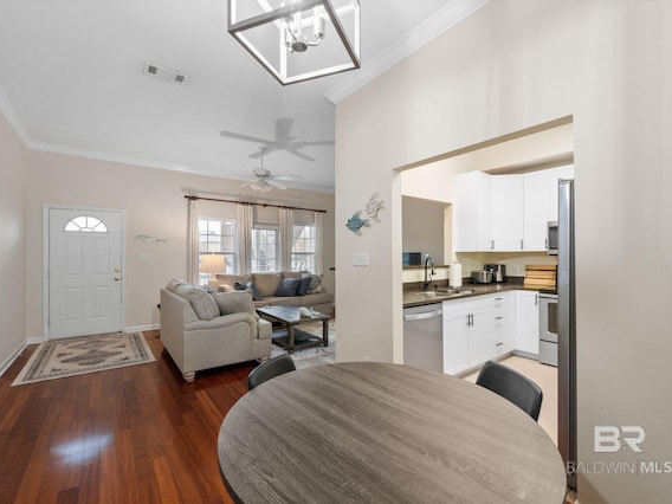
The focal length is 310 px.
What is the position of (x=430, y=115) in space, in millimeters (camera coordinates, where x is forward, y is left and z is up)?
(2183, -668, 973)

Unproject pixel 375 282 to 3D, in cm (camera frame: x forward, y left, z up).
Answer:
(262, -34, -26)

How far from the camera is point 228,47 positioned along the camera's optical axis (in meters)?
2.37

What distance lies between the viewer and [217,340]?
3.26 meters

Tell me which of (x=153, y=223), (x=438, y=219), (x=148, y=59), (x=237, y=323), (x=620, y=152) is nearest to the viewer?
(x=620, y=152)

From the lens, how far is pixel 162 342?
4187 millimetres

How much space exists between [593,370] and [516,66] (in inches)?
63.8

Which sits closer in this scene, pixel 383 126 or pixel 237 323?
pixel 383 126

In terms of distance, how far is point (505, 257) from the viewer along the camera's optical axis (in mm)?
4392

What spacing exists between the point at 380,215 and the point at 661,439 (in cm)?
194

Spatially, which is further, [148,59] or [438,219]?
[438,219]

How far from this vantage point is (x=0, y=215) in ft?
10.8

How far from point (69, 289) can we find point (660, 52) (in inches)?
253

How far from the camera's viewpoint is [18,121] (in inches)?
144

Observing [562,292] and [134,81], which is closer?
[562,292]

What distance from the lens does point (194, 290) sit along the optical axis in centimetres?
332

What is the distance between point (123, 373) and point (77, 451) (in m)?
1.44

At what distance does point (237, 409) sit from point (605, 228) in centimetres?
173

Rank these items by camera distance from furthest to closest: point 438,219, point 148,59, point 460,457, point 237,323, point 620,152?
point 438,219, point 237,323, point 148,59, point 620,152, point 460,457

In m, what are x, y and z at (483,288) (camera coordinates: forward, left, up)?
(3.78, -1.81, -0.44)

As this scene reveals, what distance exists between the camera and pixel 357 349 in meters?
2.80

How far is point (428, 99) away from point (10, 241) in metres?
4.87

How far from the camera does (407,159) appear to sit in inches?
92.1
